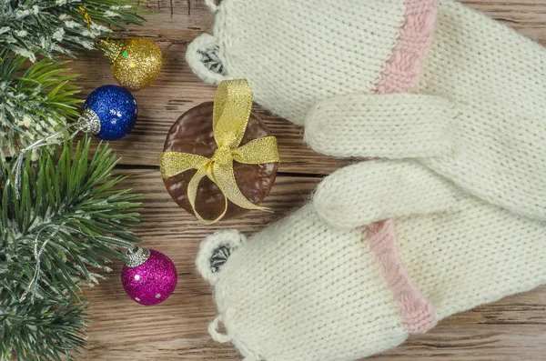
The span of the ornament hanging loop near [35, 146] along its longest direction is 48mm.
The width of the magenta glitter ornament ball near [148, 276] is 33mm.
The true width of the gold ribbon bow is 64mm.
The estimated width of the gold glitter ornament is 31mm.
